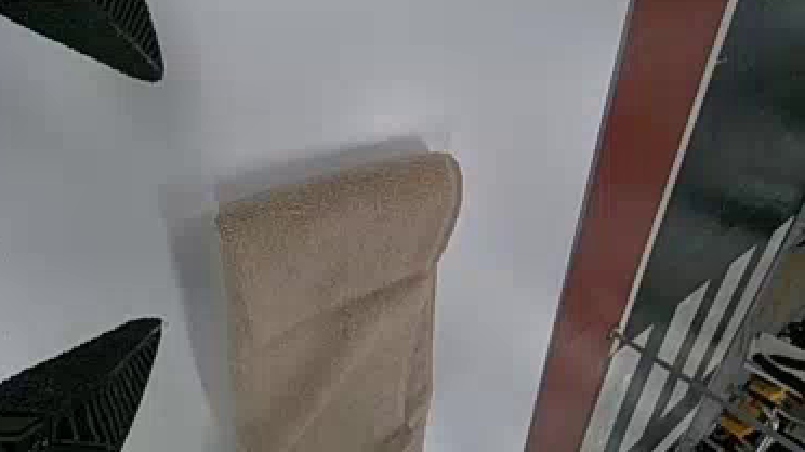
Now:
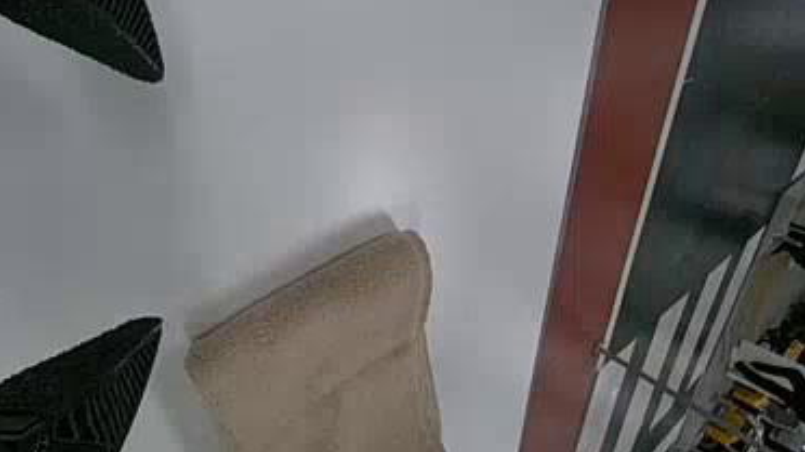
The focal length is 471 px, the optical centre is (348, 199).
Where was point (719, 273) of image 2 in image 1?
[742, 263]
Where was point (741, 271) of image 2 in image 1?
[765, 262]
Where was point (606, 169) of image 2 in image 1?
[630, 151]
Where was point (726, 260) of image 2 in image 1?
[749, 251]
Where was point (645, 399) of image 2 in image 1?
[660, 384]
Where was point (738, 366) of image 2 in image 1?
[757, 358]
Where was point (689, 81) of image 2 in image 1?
[722, 61]
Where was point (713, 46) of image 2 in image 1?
[749, 25]
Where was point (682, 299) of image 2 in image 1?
[702, 288]
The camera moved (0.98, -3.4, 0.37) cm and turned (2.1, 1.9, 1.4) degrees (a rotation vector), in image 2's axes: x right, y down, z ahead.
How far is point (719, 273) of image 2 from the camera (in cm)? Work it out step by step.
Match in image 1: (742, 263)
Lens distortion: small
With the camera's turn undone = (742, 263) rotated by (-2.1, -1.9, -1.4) degrees = (720, 269)
Shift in y = 269 - 273 = -4 px, too small to triangulate
Depth ≈ 448.9 cm
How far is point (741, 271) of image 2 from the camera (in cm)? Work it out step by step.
Match in image 1: (765, 262)
Lens distortion: small
With the camera's turn undone = (765, 262) rotated by (-2.1, -1.9, -1.4) degrees = (742, 268)
Shift in y = 268 - 271 = -3 px, too small to triangulate
Depth ≈ 504.4 cm
